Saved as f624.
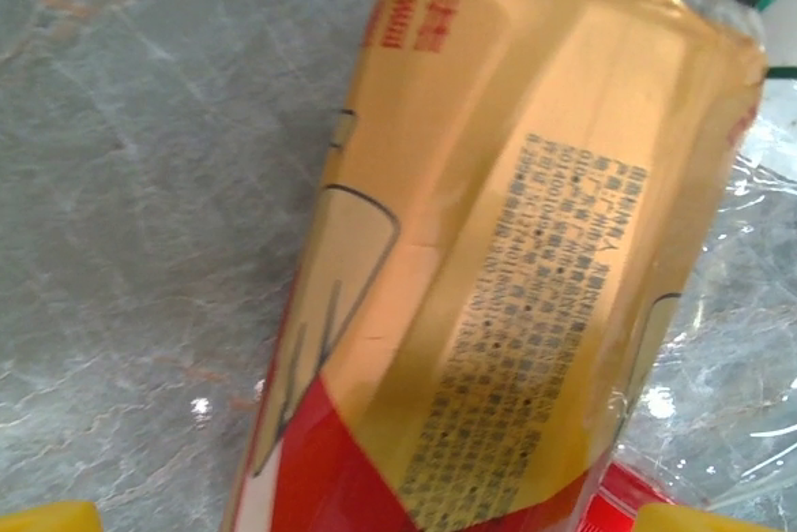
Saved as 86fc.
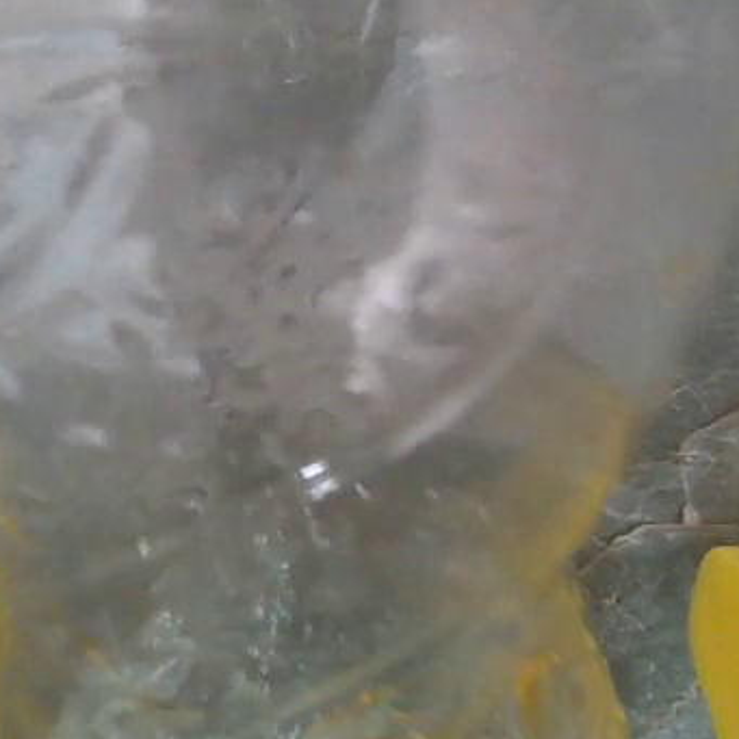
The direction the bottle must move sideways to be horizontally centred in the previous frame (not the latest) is left.
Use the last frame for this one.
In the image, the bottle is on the left.
